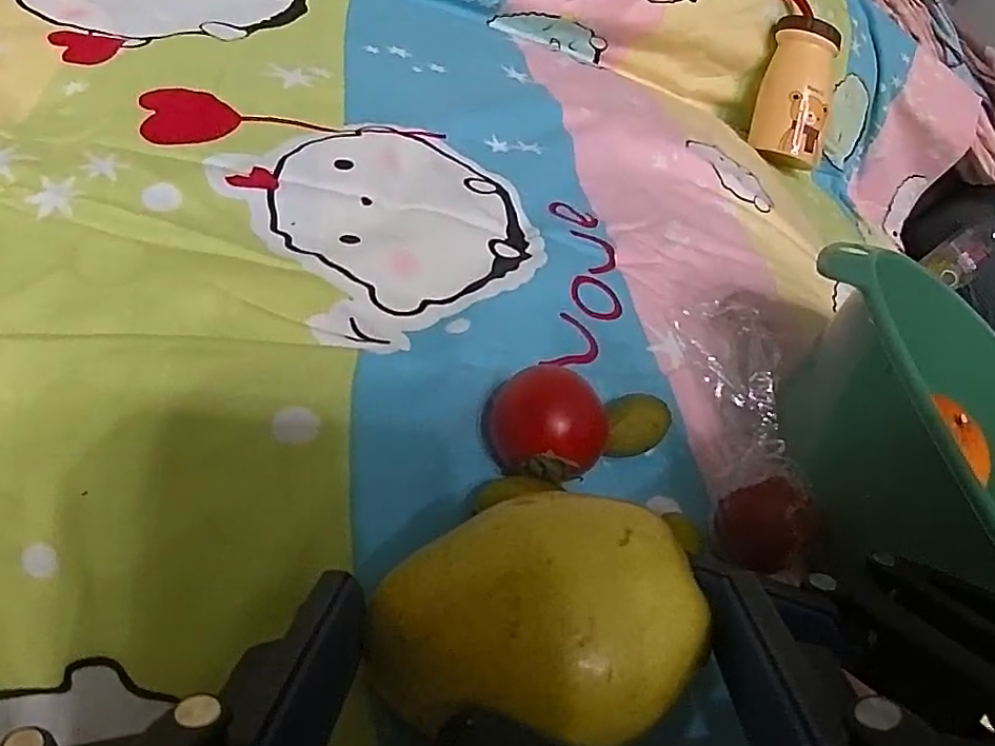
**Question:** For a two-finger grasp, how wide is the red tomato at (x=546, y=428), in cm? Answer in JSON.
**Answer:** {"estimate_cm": 3.2}

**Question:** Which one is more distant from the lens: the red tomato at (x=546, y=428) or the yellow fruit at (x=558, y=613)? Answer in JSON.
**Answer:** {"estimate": "red tomato"}

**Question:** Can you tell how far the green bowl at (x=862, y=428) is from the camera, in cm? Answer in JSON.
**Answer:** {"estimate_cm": 18.3}

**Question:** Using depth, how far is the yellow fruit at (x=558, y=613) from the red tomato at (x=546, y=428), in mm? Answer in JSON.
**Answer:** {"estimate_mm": 69}

